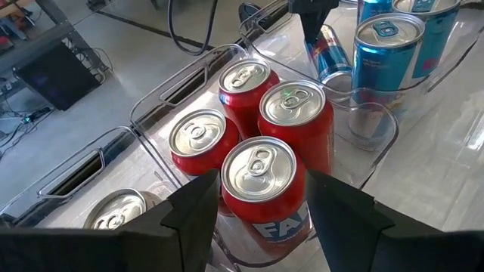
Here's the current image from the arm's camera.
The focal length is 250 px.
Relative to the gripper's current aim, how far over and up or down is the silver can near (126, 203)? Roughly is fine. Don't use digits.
Four inches left, two inches down
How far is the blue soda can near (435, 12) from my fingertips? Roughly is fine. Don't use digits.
Nine inches
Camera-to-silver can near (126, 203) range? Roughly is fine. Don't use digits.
Seven inches
